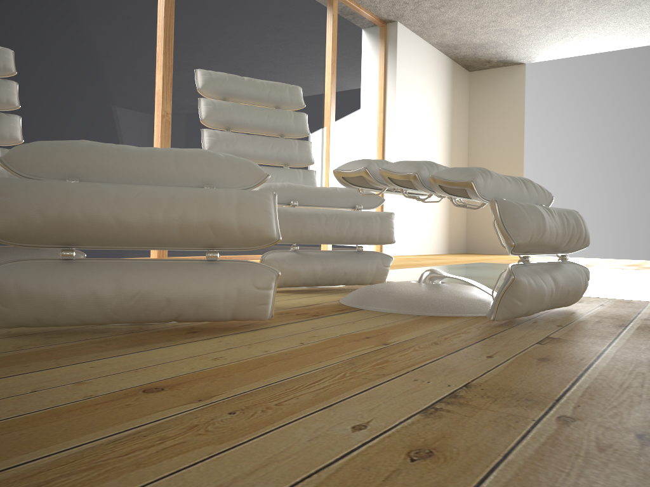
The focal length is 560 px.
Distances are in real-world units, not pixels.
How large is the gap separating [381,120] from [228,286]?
497 cm

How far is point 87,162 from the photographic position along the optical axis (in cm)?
119

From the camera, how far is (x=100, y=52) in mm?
3205

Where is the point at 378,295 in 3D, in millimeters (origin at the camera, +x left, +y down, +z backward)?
(-153, 196, -1609)

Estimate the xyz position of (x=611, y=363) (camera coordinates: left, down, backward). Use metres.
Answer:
(-0.49, 0.23, -0.95)

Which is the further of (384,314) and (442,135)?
(442,135)

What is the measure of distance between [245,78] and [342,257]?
1.13m

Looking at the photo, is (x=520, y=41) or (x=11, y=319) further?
(x=520, y=41)

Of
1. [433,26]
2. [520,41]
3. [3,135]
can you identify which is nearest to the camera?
[3,135]

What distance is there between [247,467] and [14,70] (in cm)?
243

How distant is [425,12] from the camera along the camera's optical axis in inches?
221

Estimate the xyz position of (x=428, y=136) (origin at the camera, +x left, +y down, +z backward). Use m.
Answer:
(-1.21, -1.05, -6.54)

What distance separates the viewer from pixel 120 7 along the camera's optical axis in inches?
130

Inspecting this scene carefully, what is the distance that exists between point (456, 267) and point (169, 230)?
3.05 meters

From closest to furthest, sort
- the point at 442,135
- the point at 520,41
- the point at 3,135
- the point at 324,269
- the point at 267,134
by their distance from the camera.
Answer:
the point at 324,269, the point at 3,135, the point at 267,134, the point at 520,41, the point at 442,135

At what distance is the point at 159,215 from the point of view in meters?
1.12

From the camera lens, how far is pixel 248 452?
1.74 ft

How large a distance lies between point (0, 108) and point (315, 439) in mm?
2303

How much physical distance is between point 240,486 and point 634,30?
6.82 meters

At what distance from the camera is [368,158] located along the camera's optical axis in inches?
225

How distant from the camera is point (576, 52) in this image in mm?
6719

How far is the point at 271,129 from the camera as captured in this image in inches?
107

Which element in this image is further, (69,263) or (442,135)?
(442,135)
